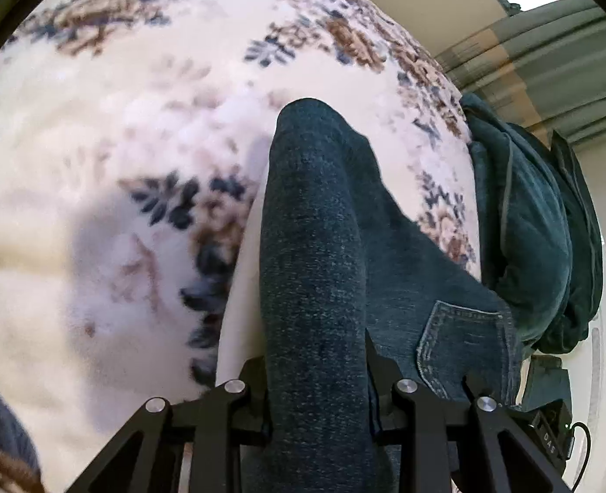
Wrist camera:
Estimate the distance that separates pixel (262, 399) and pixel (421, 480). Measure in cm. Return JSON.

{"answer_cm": 5.5}

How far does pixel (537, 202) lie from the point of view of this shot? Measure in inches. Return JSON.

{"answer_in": 14.6}

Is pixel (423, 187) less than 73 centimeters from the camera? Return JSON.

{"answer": true}

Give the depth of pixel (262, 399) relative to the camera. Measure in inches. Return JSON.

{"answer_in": 3.0}

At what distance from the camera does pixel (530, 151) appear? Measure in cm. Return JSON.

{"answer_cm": 47.1}

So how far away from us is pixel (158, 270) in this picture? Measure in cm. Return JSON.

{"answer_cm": 12.5}

